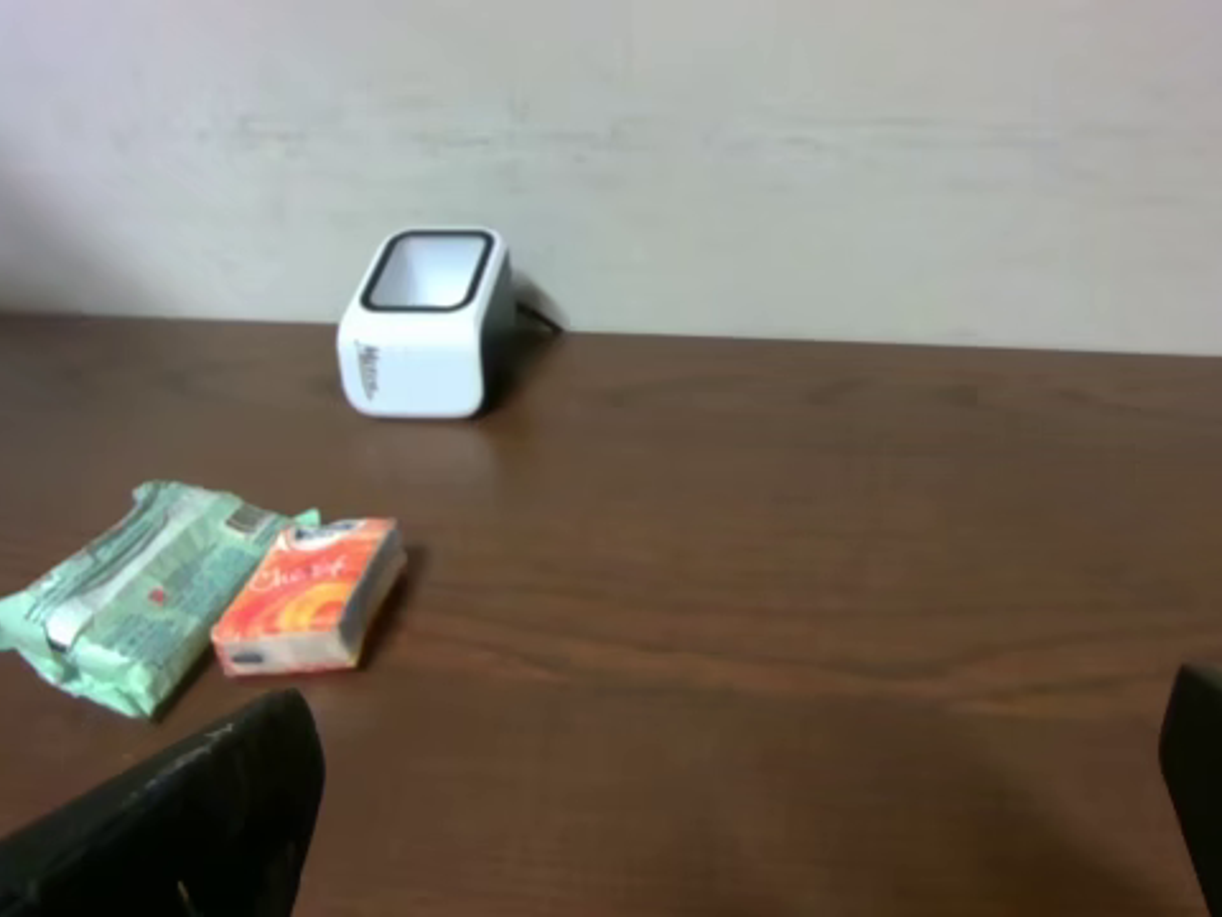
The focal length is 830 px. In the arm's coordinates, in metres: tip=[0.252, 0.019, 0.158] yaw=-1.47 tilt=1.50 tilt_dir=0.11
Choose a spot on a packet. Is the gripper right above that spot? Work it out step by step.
Packet: pixel (126, 592)
Going straight down, the gripper lands: below the image
Error right in the image ≈ -0.241 m
Error up in the image ≈ 0.189 m
Image right, in the arm's axes = (cos(yaw), sin(yaw)) = (cos(-1.47), sin(-1.47)) = (0.101, -0.995)
Image up, in the arm's axes = (-sin(yaw), cos(yaw)) = (0.995, 0.101)
Move = error right × image right + error up × image up = -0.241 × (0.101, -0.995) + 0.189 × (0.995, 0.101) = (0.164, 0.259) m
Target = tip + move = (0.252, 0.019) + (0.164, 0.259) = (0.416, 0.278) m
Distance to move = √(0.164² + 0.259²) = 0.307 m
Lined up (within 0.02 m)? 0.307 ≥ 0.02, so no
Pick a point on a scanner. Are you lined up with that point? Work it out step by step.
Scanner: pixel (428, 324)
Going straight down, the gripper lands: below the image
Error right in the image ≈ -0.179 m
Error up in the image ≈ 0.393 m
Image right, in the arm's axes = (cos(yaw), sin(yaw)) = (cos(-1.47), sin(-1.47)) = (0.101, -0.995)
Image up, in the arm's axes = (-sin(yaw), cos(yaw)) = (0.995, 0.101)
Move = error right × image right + error up × image up = -0.179 × (0.101, -0.995) + 0.393 × (0.995, 0.101) = (0.373, 0.218) m
Target = tip + move = (0.252, 0.019) + (0.373, 0.218) = (0.625, 0.237) m
Distance to move = √(0.373² + 0.218²) = 0.432 m
Lined up (within 0.02 m)? 0.432 ≥ 0.02, so no
